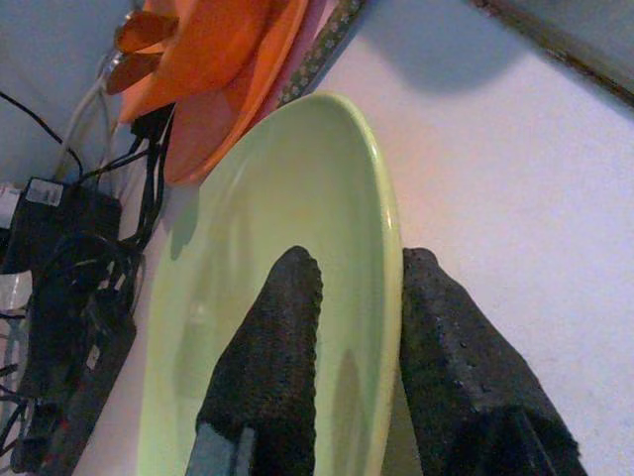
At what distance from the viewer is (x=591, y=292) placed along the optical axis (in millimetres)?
82

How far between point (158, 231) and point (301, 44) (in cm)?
22.3

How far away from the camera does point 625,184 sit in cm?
8.2

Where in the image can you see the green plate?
(288, 228)

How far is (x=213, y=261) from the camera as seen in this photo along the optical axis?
0.734ft

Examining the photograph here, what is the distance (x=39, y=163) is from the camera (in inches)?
19.55

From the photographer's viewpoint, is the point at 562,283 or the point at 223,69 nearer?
the point at 562,283

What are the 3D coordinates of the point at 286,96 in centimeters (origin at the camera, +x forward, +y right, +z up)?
(20.5, -1.6, 7.6)

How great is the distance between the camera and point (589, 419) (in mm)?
77

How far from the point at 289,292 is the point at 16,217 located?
0.504m

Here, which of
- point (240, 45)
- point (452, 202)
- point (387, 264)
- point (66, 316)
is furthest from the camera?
point (66, 316)

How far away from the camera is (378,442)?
0.235 ft

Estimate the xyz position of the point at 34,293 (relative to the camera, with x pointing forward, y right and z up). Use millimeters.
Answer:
(364, -257, -43)

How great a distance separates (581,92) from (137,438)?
330 mm

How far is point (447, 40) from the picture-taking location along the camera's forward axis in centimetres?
13.0

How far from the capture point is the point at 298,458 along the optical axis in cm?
6.2

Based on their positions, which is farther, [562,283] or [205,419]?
[562,283]

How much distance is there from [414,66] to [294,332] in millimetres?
111
